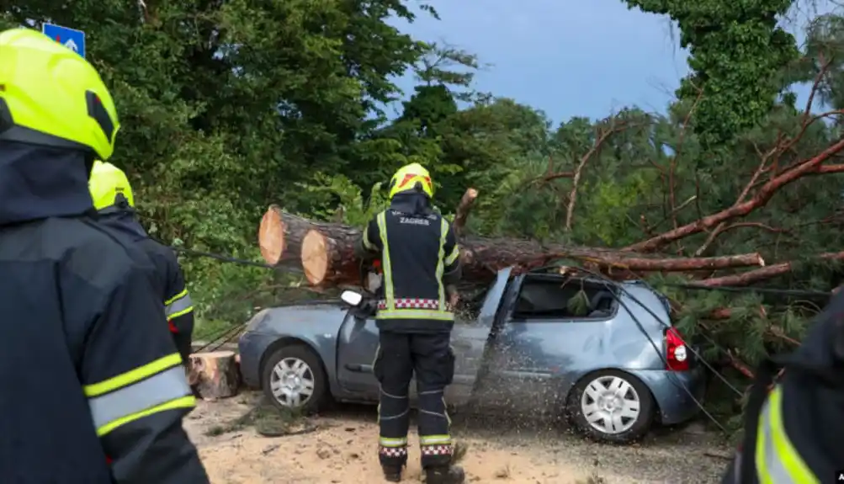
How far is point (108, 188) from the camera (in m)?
4.602
